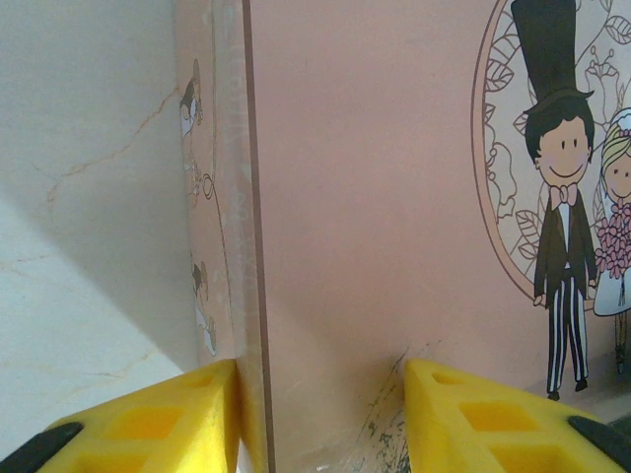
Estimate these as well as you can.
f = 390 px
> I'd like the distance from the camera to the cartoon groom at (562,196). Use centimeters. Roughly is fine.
11
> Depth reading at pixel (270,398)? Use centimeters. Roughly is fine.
8
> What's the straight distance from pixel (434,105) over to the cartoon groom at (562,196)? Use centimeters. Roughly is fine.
5
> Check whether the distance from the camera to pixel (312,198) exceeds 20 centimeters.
No
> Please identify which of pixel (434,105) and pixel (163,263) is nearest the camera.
pixel (434,105)
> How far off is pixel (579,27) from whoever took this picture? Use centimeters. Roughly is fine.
11
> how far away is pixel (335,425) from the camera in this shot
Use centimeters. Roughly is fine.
9
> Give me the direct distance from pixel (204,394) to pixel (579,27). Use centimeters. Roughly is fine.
13
